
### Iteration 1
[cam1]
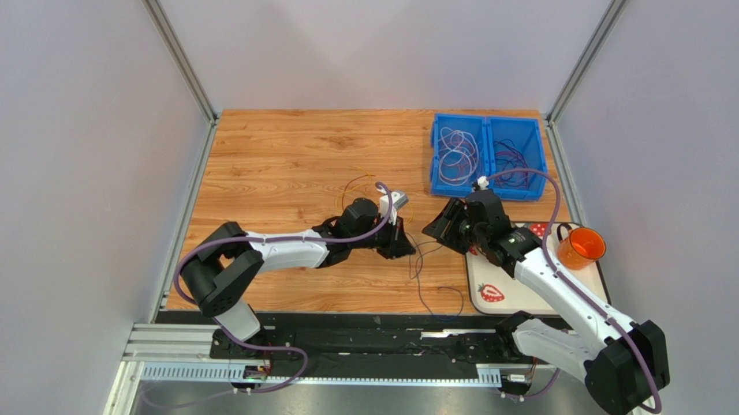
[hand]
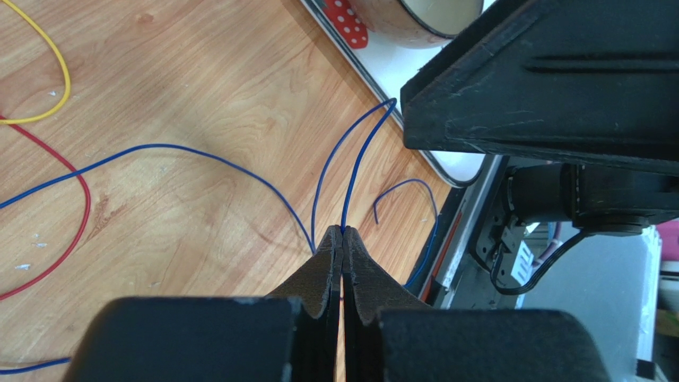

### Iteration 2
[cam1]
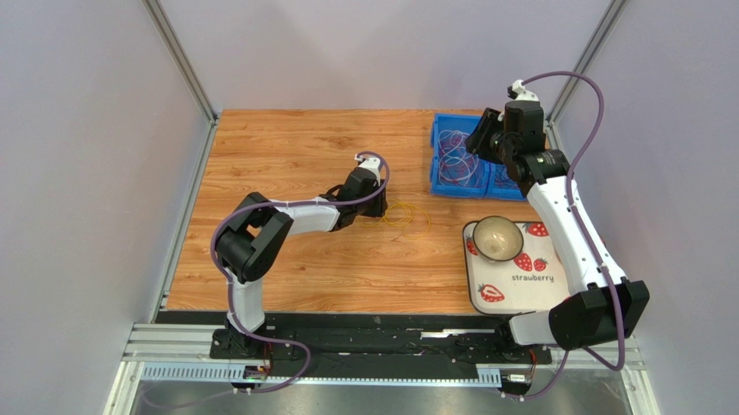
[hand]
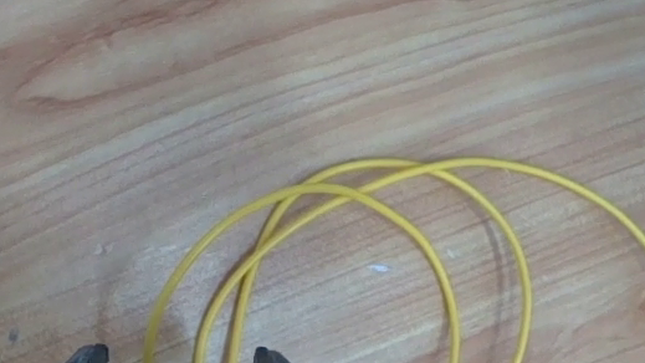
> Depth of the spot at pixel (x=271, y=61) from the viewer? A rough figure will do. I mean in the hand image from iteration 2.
About 7 inches.
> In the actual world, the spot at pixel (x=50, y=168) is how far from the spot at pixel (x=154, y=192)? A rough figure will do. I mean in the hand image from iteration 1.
About 2 inches.
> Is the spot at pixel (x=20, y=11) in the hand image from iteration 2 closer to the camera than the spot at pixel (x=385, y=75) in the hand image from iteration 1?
Yes.
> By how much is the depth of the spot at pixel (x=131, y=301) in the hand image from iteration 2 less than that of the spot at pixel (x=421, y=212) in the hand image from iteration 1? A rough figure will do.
6 inches.
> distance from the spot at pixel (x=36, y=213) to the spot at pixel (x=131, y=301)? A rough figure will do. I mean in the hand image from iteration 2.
About 1 inch.
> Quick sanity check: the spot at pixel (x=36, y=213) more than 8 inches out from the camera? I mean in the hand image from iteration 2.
No.
